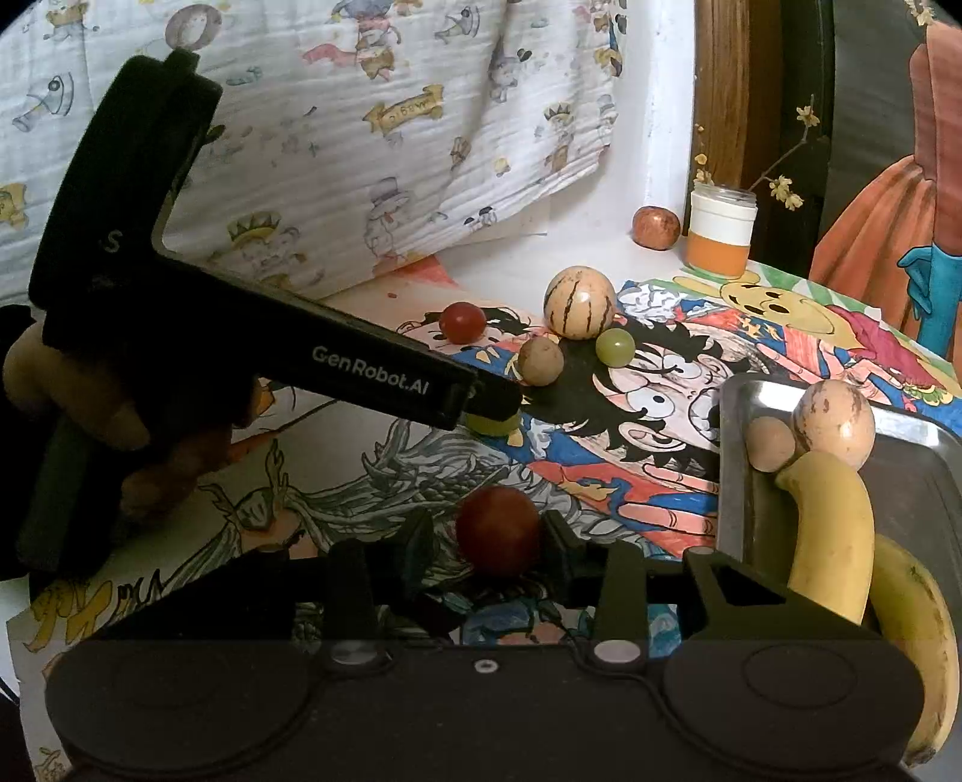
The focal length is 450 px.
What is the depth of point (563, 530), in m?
0.120
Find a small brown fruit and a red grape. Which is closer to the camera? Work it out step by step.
Small brown fruit: pixel (769, 444), depth ≈ 19.0 cm
Red grape: pixel (498, 529), depth ≈ 13.1 cm
Compare the depths: 13.1 < 19.0
Closer to the camera: red grape
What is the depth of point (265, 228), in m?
0.252
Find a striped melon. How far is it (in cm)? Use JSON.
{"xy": [832, 429], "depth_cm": 16.6}
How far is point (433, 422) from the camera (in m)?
0.138
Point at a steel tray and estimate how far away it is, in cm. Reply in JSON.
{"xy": [729, 482], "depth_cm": 17.8}
